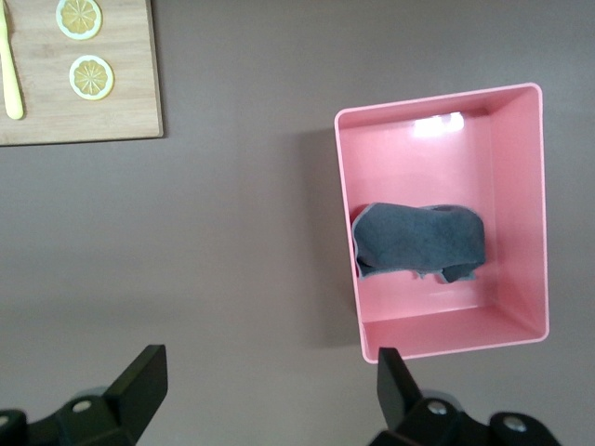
Could you tell me how far apart point [405, 293] and point [111, 139] really are, in metres? A rough figure will do. Answer in JSON. Answer: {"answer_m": 0.49}
Estimate the distance from the camera to point [423, 87]. Answer in metres. A rough figure will do. Answer in JSON. Answer: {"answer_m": 0.50}
From the camera's viewpoint, is point [539, 140] closer in than point [267, 276]? Answer in JSON. Answer: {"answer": true}
Tell me the distance from the viewpoint to point [135, 59]. Answer in metres. A rough figure will do. Answer in JSON. Answer: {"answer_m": 0.49}
Between point [429, 214] and point [135, 59], what's the distance, in metres? A rough figure will do. Answer in JSON. Answer: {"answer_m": 0.46}
How much distance separates the camera from point [111, 139], in metres? A rough figure will do. Answer in JSON. Answer: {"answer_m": 0.51}
